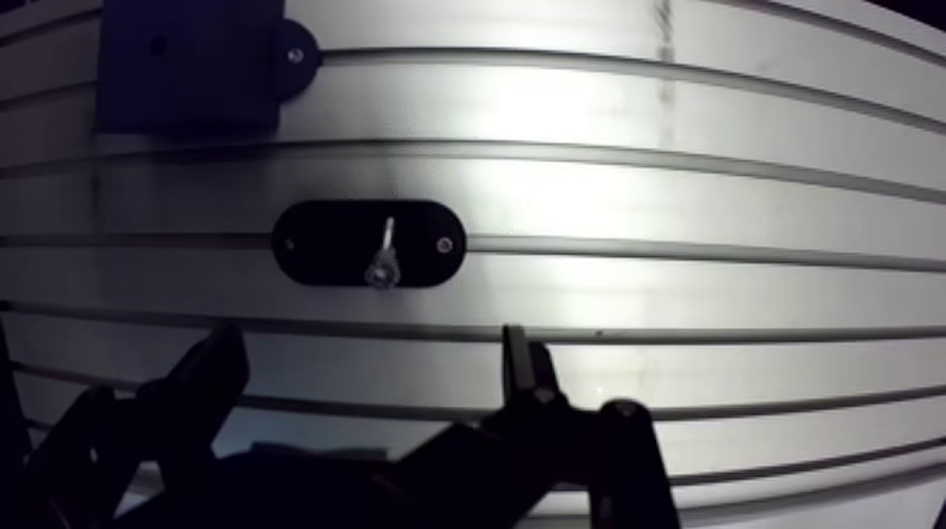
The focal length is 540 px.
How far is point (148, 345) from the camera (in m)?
0.303
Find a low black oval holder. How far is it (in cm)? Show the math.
Position in the image: (330, 230)
Edges: (272, 244), (466, 244)
Apparent size = 466 - 272 = 194 px
Real size: about 10.4 cm
Distance = focal length * real size / apparent size = 540 * 10.4 / 194 = 28.9 cm
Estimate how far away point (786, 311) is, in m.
0.291
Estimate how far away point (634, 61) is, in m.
0.267
